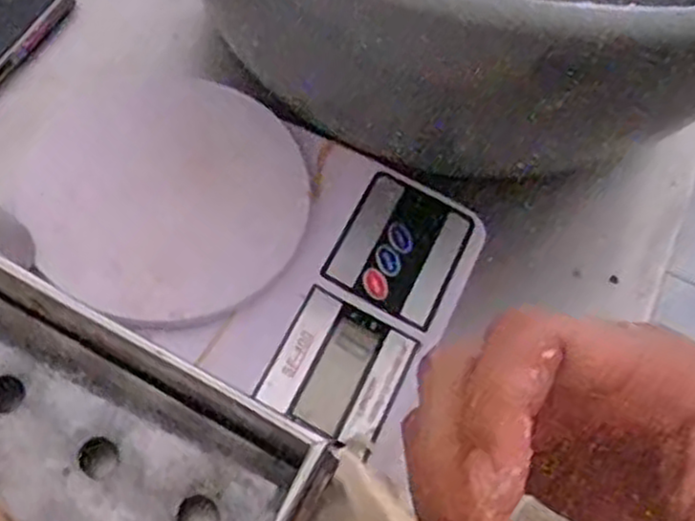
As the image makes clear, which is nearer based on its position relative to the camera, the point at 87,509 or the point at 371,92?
the point at 87,509

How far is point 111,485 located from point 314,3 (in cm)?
22.6

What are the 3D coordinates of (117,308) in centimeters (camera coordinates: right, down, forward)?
(-10.0, 2.1, 31.9)

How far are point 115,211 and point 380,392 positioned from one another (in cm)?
14.4

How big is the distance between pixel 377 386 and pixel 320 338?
3.2cm

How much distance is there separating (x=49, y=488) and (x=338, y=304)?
5.82 inches

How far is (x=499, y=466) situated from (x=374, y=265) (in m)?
0.198

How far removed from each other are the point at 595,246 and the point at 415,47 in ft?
0.498

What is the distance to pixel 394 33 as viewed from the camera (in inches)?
13.18

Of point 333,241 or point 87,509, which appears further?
point 333,241

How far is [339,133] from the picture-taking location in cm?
38.8

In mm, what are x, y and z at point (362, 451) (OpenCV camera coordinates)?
(5, 81, 326)

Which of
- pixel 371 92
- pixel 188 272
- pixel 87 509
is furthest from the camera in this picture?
pixel 371 92

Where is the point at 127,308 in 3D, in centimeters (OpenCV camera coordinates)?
(-9.6, 2.1, 32.0)

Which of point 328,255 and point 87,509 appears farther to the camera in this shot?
point 328,255

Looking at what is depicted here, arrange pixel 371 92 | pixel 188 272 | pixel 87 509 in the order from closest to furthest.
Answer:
pixel 87 509, pixel 188 272, pixel 371 92

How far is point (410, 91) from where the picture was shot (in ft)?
1.176

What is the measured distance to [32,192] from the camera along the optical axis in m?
0.334

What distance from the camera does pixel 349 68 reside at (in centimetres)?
36.0

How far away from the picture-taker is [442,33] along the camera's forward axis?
0.325 meters

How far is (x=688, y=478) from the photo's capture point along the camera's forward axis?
0.206 meters

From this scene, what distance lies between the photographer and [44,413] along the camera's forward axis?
12.15 inches

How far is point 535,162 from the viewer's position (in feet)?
1.228
